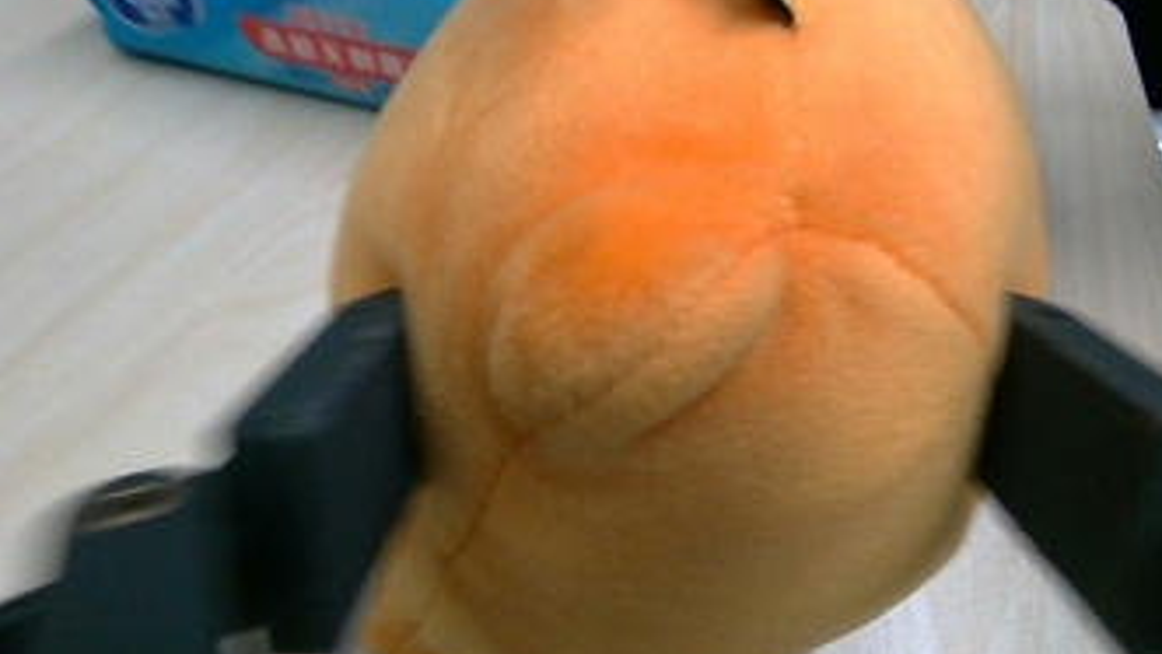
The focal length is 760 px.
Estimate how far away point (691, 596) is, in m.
0.077
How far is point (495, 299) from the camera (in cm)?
7.5
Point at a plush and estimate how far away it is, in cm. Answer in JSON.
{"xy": [691, 295], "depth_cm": 6.7}
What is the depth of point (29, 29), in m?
0.271
